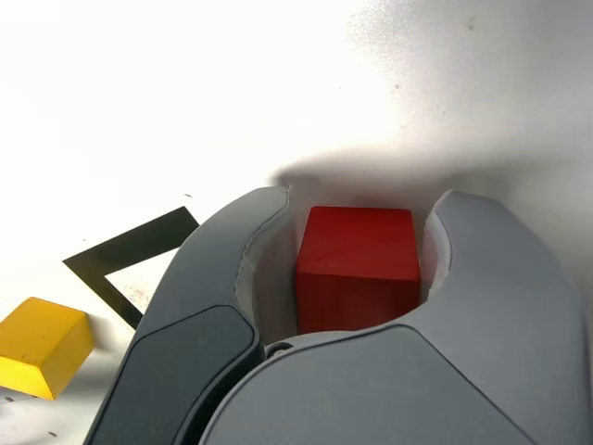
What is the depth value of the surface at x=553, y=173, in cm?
12.3 cm.
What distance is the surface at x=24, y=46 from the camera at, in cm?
13.6 cm.
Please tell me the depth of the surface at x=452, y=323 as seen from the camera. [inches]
2.5 in.
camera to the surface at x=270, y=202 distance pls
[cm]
11.1 cm.
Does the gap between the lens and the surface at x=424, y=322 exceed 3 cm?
Yes.
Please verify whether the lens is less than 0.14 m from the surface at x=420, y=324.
Yes.
